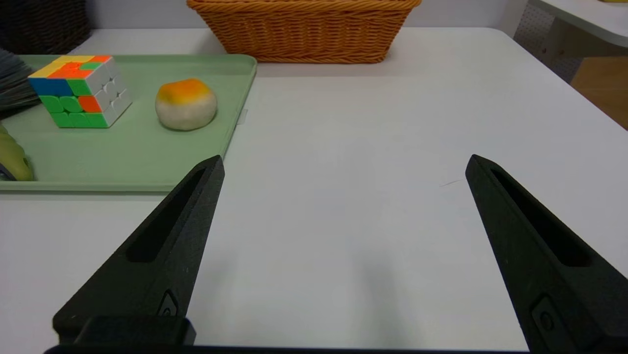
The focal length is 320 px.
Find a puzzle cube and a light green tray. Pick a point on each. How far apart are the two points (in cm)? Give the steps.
Puzzle cube: pixel (77, 84), depth ≈ 29.9 cm
Light green tray: pixel (136, 156), depth ≈ 29.9 cm
Difference in the image plane ≈ 8.9 cm
Depth difference = 29.9 − 29.9 = 0.0 cm
Straight-line distance = √(difference in the image plane² + depth difference²) = √(8.9² + 0.0²) = 8.9 cm
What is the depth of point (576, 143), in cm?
31.6
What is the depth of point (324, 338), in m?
0.18
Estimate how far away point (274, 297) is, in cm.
19.9
